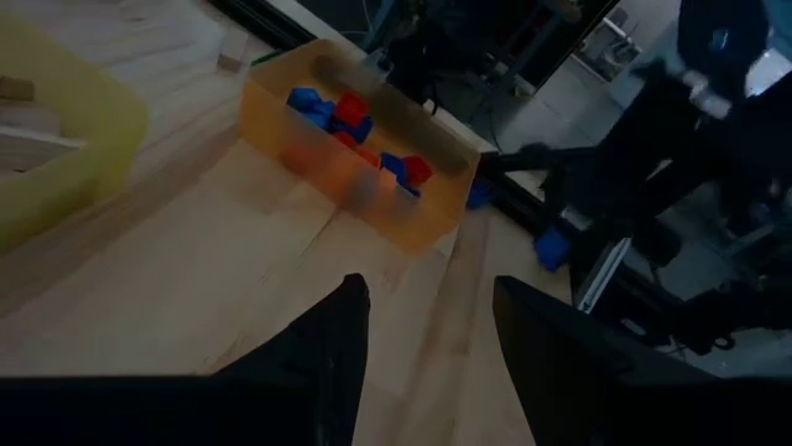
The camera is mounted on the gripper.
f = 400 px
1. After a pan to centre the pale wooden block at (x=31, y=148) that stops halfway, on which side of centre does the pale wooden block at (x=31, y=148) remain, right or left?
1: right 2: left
2
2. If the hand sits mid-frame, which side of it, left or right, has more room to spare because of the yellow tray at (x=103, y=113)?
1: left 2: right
2
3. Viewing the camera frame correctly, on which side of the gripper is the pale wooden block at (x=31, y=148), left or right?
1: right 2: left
2
